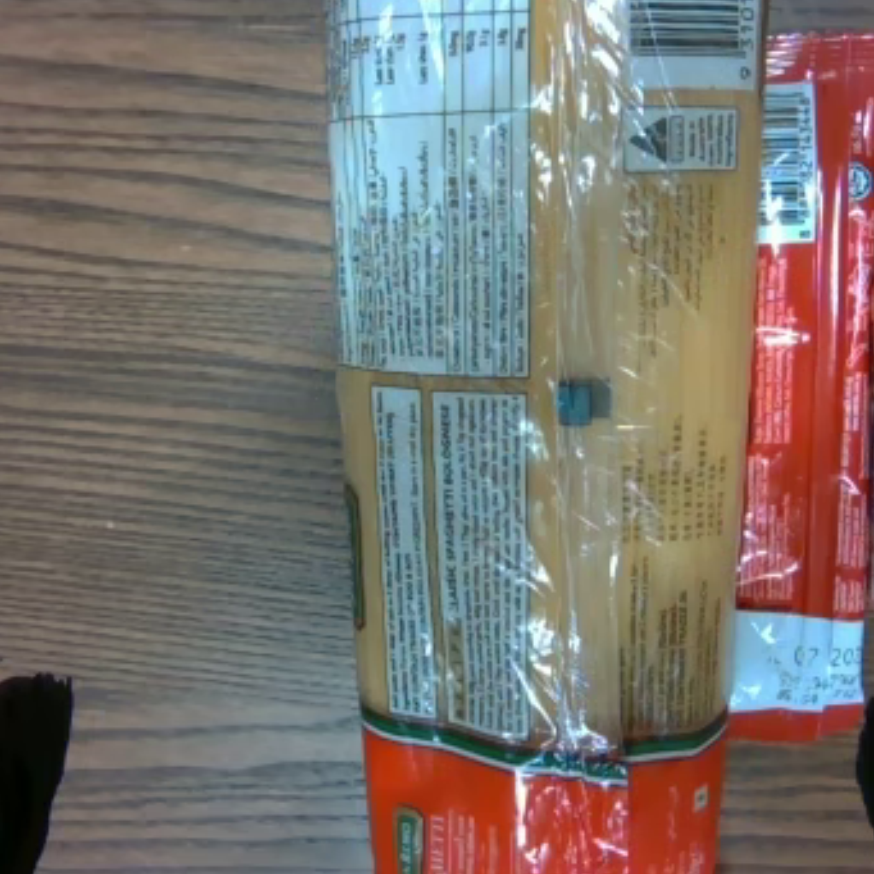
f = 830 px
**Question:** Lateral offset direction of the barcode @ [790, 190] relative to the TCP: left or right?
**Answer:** right

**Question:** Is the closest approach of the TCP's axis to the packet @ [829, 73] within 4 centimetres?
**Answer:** No

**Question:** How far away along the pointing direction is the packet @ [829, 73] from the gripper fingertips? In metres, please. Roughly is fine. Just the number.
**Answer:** 0.11

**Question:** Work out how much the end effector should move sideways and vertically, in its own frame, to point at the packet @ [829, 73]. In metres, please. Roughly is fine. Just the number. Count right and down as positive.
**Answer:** (0.07, -0.07)

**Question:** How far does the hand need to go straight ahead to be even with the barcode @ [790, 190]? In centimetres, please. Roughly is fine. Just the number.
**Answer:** 10

